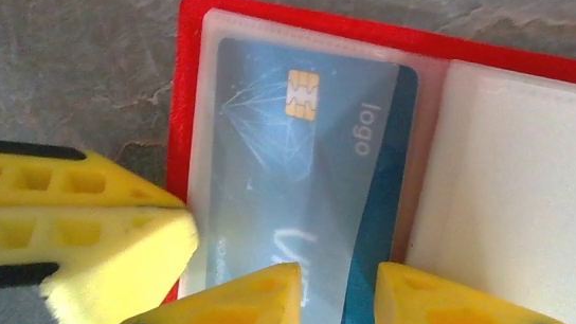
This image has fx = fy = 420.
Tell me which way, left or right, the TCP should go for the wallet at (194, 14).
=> Left.
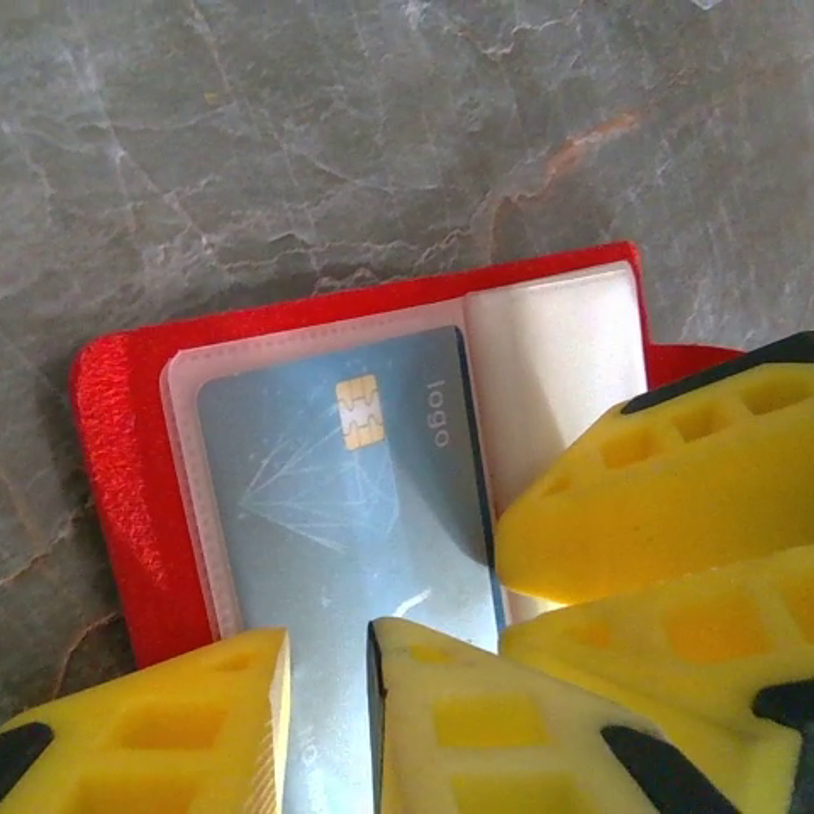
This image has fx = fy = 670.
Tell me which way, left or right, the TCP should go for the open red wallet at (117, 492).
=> Left.
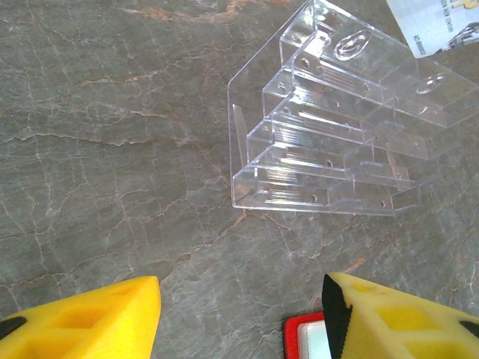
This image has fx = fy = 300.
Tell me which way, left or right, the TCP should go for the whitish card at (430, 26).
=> Right.
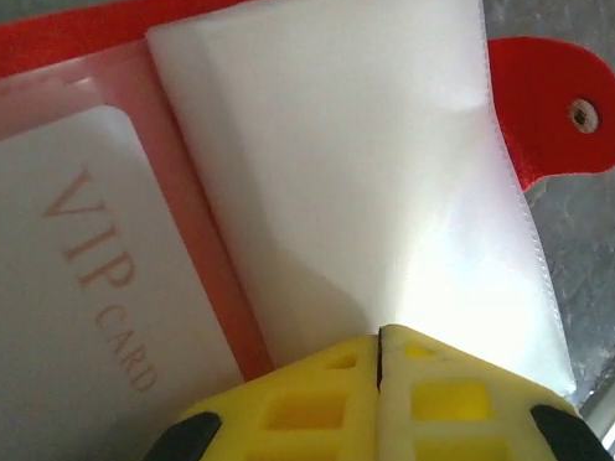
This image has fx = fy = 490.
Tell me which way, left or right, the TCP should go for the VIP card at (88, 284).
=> Left.
